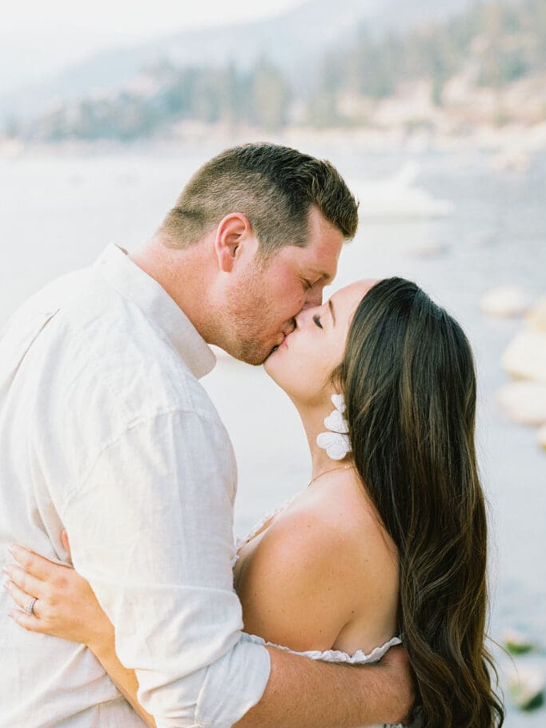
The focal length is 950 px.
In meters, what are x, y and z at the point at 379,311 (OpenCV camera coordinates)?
(0.14, -0.07, 1.23)

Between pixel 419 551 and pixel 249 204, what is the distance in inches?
19.7

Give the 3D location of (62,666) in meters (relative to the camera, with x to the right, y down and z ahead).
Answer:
(-0.24, 0.34, 1.08)

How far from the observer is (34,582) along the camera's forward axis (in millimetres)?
1056

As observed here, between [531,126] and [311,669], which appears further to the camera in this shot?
[531,126]

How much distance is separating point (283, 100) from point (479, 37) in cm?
1066

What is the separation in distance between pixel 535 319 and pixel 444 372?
862cm

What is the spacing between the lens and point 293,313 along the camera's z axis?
1308mm

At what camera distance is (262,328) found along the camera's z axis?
1.30m

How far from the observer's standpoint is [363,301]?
4.09 ft

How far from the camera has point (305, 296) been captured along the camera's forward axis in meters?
1.32

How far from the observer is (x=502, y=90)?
3576cm

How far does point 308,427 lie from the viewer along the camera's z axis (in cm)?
134

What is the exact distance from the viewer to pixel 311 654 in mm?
1160

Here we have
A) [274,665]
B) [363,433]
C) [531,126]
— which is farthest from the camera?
[531,126]

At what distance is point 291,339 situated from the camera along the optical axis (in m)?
1.32

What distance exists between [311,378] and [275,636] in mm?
343

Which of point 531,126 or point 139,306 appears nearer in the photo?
point 139,306

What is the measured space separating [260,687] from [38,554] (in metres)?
0.29

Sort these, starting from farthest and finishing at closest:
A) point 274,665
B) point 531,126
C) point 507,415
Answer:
point 531,126 > point 507,415 > point 274,665

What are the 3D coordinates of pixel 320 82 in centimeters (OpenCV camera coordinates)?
(177, -1042, 3540)

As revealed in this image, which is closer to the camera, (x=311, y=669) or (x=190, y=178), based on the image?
(x=311, y=669)

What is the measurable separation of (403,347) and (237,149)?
0.36m
